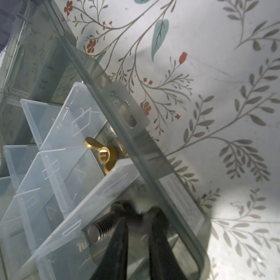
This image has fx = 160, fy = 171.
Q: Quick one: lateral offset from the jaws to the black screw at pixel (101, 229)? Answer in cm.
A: 3.2cm left.
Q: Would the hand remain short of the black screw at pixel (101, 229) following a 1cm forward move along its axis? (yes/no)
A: Yes.
